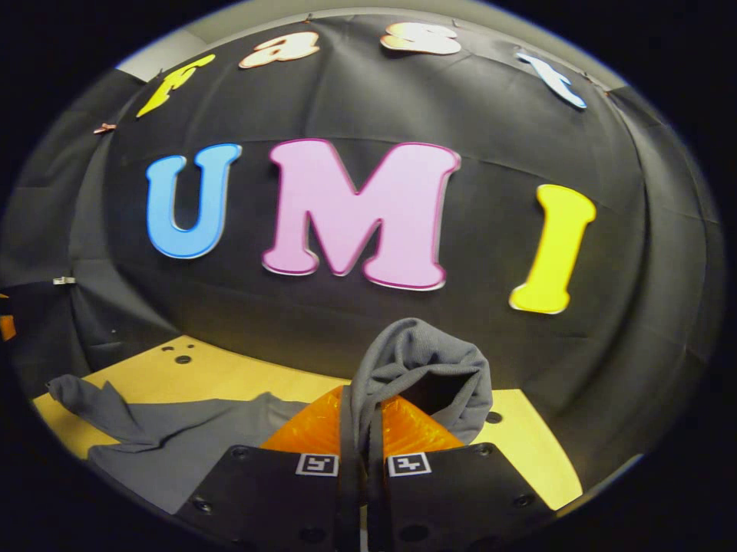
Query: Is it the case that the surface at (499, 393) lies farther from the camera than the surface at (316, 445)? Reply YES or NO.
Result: YES
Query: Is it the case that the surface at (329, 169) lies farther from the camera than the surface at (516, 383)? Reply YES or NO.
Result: NO
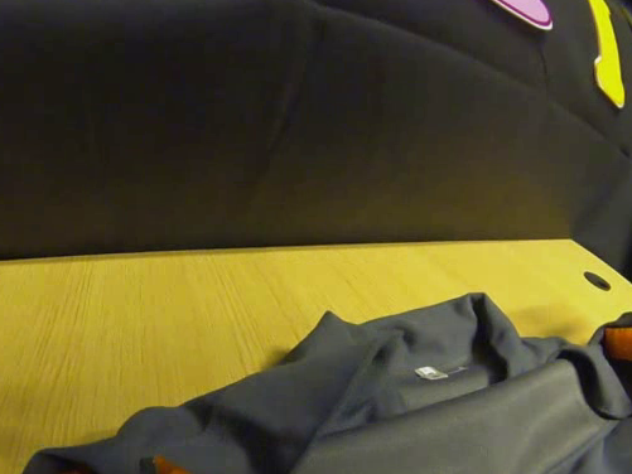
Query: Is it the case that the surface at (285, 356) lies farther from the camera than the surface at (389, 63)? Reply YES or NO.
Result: NO
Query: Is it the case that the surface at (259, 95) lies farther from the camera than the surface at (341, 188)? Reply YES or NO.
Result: NO
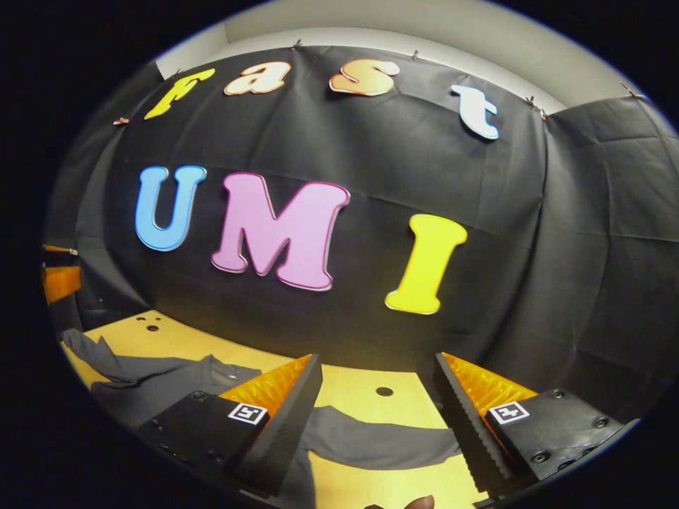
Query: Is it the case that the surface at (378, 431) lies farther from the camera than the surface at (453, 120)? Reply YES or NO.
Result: NO
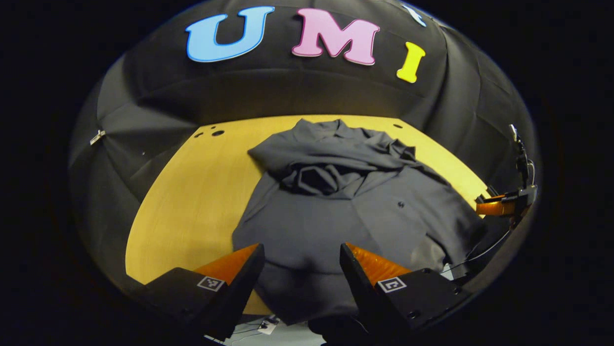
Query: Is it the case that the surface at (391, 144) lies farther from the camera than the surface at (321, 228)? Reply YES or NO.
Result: YES
